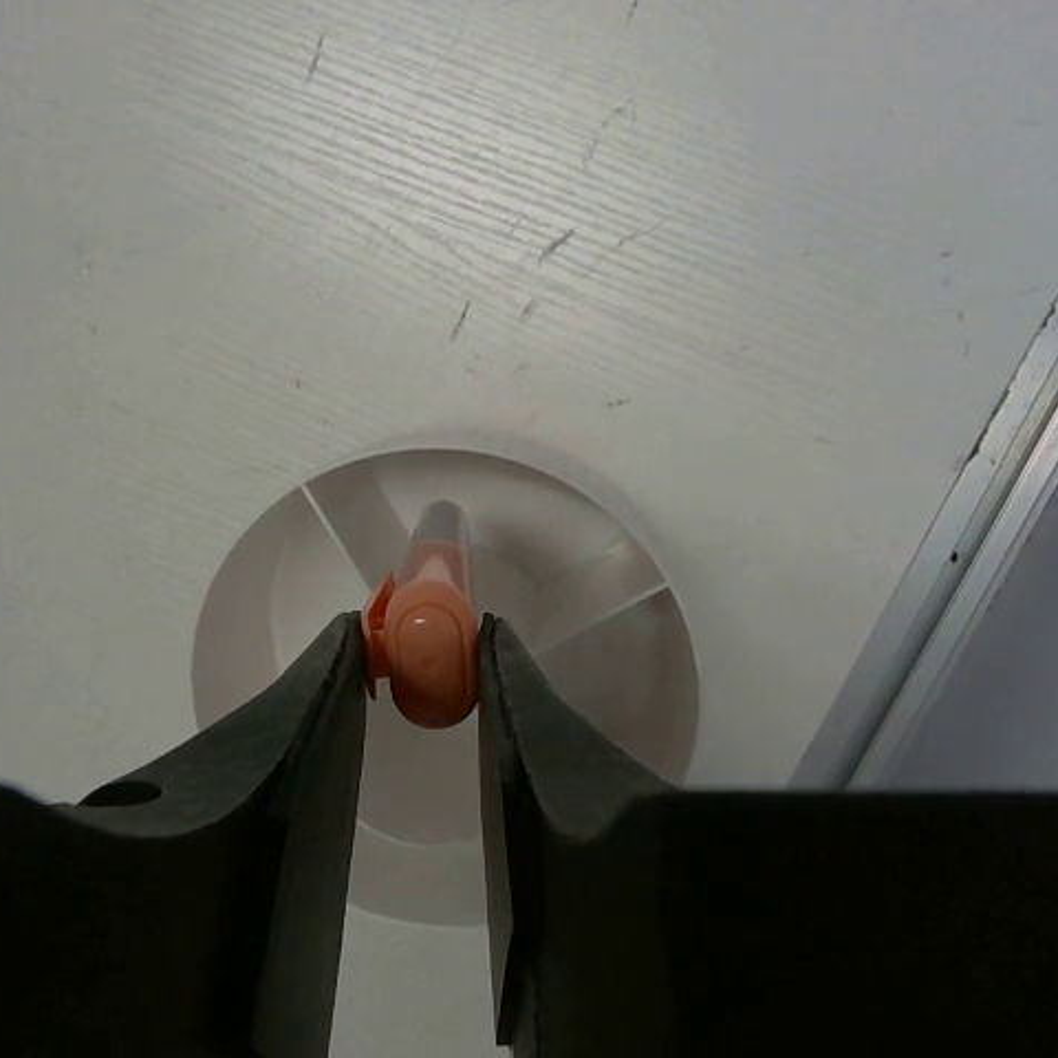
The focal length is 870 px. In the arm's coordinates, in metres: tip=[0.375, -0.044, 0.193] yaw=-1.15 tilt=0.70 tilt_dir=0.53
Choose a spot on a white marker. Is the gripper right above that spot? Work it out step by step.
White marker: at (426, 660)
Going straight down, the gripper lands at: (424, 637)
Offset right in the picture: about 0.002 m
Offset up in the picture: about 0.000 m
Picture right, in the arm's axes = (cos(yaw), sin(yaw)) = (cos(-1.15), sin(-1.15)) = (0.408, -0.913)
Picture up, in the arm's axes = (-sin(yaw), cos(yaw)) = (0.913, 0.408)
Move = offset right * picture right + offset up * picture up = 0.002 * (0.408, -0.913) + 0.000 * (0.913, 0.408) = (0.001, -0.002) m
New position = tip + move = (0.375, -0.044) + (0.001, -0.002) = (0.376, -0.046) m
Distance to move = sqrt(0.001^2 + (-0.002)^2) = 0.002 m
Lined up (within 0.02 m)? 0.002 < 0.02, so yes
